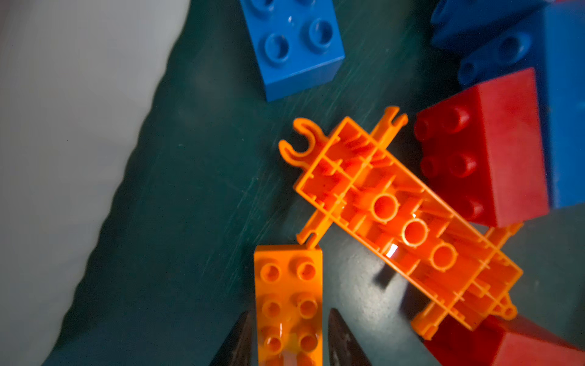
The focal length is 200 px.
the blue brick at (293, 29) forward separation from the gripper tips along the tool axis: 3.2 cm
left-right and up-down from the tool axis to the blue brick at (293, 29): right: 0.3 cm / up: 10.6 cm
